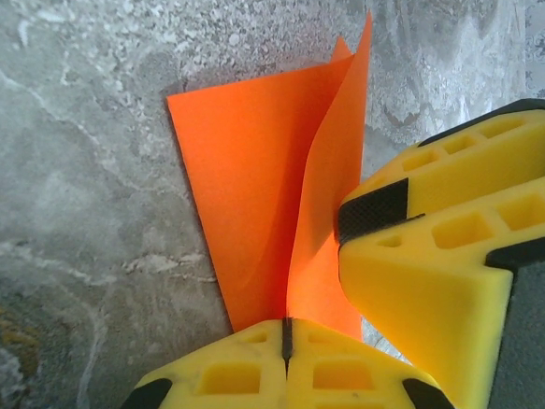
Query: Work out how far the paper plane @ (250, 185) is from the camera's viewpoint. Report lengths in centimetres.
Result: 8.9cm
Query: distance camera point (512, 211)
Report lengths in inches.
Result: 2.8in
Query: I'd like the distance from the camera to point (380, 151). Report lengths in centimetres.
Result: 14.5cm
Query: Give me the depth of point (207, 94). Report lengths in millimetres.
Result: 79mm
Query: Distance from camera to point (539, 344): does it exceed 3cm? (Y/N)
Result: Y
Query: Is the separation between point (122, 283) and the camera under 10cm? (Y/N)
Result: Y
